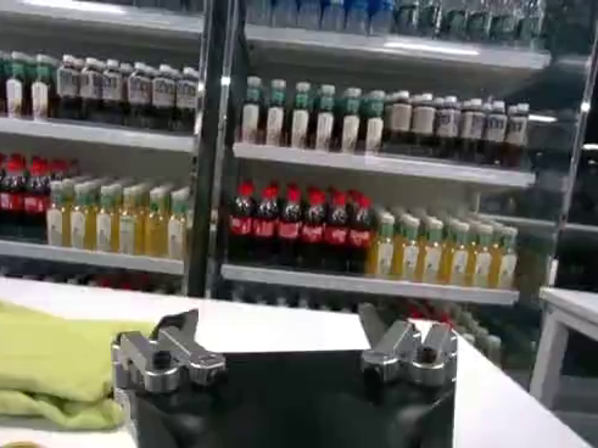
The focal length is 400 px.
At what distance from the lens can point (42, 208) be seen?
1.15m

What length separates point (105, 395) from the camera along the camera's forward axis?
0.36 metres

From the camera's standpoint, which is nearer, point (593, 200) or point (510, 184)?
point (510, 184)

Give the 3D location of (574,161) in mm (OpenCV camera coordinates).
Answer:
(726, -165, 1112)

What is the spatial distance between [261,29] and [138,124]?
1.521ft

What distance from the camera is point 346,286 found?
3.922 ft

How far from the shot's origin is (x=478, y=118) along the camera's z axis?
1.23m

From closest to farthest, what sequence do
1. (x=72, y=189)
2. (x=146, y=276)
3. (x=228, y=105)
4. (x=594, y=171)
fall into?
(x=228, y=105)
(x=72, y=189)
(x=146, y=276)
(x=594, y=171)

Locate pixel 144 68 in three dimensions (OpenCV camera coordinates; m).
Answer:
(-0.464, -0.464, 1.182)

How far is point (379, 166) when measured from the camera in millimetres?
1201

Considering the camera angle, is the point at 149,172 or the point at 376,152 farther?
the point at 149,172

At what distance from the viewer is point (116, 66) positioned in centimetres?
117.4

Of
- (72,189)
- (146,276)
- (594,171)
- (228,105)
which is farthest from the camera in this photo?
(594,171)

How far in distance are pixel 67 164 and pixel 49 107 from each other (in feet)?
0.73

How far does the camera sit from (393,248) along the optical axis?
122.6cm

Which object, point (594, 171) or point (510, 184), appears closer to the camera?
point (510, 184)

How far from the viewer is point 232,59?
1.05 m

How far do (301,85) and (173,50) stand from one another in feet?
1.62

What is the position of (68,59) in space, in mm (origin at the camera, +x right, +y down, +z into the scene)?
(-691, -495, 1165)

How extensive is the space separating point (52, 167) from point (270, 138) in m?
0.70

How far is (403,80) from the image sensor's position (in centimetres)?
144.0

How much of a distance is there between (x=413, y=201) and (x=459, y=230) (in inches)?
13.81

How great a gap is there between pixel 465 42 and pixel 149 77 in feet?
3.12
